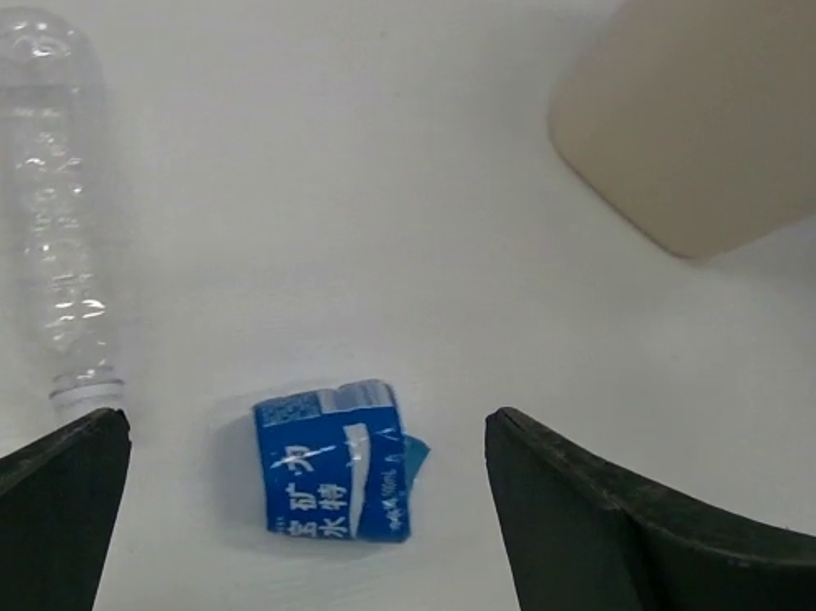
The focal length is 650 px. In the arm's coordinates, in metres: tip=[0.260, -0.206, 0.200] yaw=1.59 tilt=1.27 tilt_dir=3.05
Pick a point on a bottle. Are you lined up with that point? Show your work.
Bottle: pixel (33, 71)
Going straight down, the gripper lands at: (191, 515)
Offset right in the image ≈ -0.108 m
Offset up in the image ≈ 0.246 m
Image right, in the arm's axes = (cos(yaw), sin(yaw)) = (cos(1.59), sin(1.59)) = (-0.019, 1.000)
Image up, in the arm's axes = (-sin(yaw), cos(yaw)) = (-1.000, -0.019)
Move = offset right · image right + offset up · image up = -0.108 · (-0.019, 1.000) + 0.246 · (-1.000, -0.019) = (-0.244, -0.113) m
Goal = tip + move = (0.260, -0.206) + (-0.244, -0.113) = (0.016, -0.319) m
Length of the move = √((-0.244)² + (-0.113)²) = 0.269 m
Lined up (within 0.02 m)? 0.269 ≥ 0.02, so no
